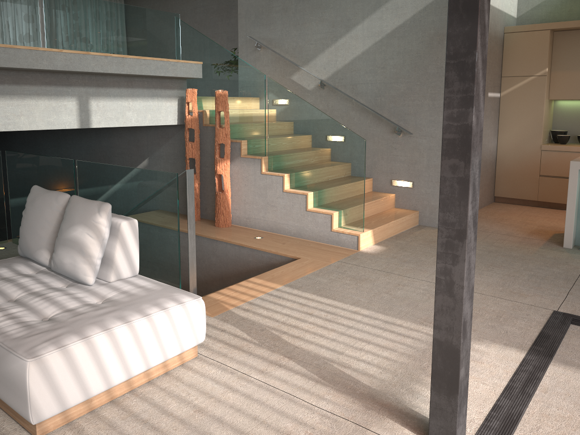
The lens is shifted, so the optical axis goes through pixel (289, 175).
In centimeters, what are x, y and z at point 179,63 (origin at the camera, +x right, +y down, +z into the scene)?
(-130, -132, 587)

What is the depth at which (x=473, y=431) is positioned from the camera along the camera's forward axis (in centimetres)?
226

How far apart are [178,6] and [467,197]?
11.7m

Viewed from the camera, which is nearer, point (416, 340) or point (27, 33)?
point (416, 340)

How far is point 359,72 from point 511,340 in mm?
4066

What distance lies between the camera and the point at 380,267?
4.54 meters

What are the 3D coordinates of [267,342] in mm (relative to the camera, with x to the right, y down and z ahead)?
(-142, 1033, 3099)

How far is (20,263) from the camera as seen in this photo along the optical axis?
11.0 ft

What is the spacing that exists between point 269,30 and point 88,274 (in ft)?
16.8

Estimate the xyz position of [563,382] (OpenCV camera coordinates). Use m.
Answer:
(1.47, 1.11, 2.70)

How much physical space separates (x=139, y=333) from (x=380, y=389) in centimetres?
127

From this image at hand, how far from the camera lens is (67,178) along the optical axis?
444 centimetres

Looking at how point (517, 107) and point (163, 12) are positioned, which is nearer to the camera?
point (163, 12)

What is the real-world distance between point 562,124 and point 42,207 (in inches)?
278

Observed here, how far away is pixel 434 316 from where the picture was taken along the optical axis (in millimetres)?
2106

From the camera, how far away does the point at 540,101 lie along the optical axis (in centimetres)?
700

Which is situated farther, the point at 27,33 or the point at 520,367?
the point at 27,33

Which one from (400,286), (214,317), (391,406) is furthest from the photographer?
(400,286)

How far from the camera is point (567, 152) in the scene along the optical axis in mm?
6866

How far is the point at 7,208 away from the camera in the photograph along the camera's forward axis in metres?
10.1

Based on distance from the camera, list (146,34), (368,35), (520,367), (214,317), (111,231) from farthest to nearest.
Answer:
1. (368,35)
2. (146,34)
3. (214,317)
4. (111,231)
5. (520,367)

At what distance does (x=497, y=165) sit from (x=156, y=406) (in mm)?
6391

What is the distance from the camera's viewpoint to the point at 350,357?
2.91 m
